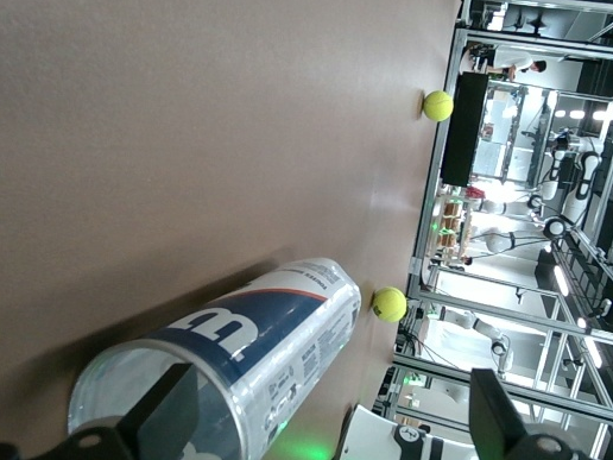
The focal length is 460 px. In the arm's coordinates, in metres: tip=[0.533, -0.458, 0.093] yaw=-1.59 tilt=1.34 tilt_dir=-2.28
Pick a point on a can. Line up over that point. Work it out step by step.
Can: at (247, 345)
Going straight down, the gripper lands at: (173, 348)
Error right in the picture: about 0.018 m
Error up in the picture: about -0.018 m
Picture right, in the arm's axes = (cos(yaw), sin(yaw)) = (cos(-1.59), sin(-1.59)) = (-0.019, -1.000)
Picture up, in the arm's axes = (-sin(yaw), cos(yaw)) = (1.000, -0.019)
Move = error right * picture right + error up * picture up = 0.018 * (-0.019, -1.000) + (-0.018) * (1.000, -0.019) = (-0.018, -0.018) m
Target = tip + move = (0.533, -0.458) + (-0.018, -0.018) = (0.515, -0.476) m
Length of the move = sqrt((-0.018)^2 + (-0.018)^2) = 0.025 m
Lined up before moving (within 0.02 m)? 0.025 >= 0.02, so no
